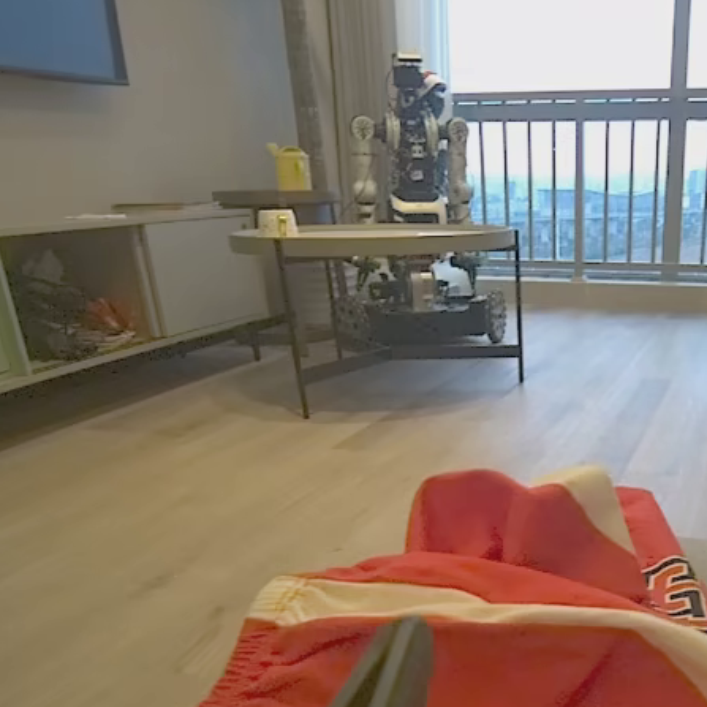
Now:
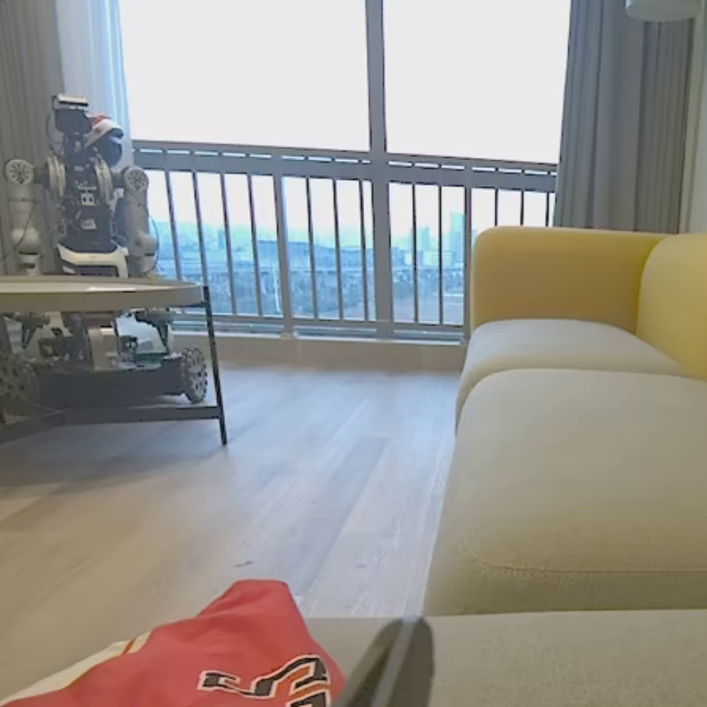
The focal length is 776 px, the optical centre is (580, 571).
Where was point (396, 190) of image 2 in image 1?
[693, 127]
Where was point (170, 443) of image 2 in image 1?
[475, 379]
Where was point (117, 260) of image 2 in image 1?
[439, 208]
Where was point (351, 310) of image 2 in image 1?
[638, 253]
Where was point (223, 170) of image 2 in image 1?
[531, 117]
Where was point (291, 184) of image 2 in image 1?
[592, 127]
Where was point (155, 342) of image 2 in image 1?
[464, 286]
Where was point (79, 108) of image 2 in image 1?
[414, 64]
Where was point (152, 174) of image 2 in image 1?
[471, 125]
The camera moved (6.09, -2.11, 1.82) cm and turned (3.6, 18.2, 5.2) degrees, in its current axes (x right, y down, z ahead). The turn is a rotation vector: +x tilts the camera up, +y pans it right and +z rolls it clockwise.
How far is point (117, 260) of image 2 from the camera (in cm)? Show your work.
Same point in image 1: (439, 208)
Lens distortion: too large to triangulate
Depth by eye ≈ 255.5 cm
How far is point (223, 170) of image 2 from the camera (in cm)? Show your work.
Same point in image 1: (531, 117)
Lens distortion: too large to triangulate
Depth by eye ≈ 364.0 cm
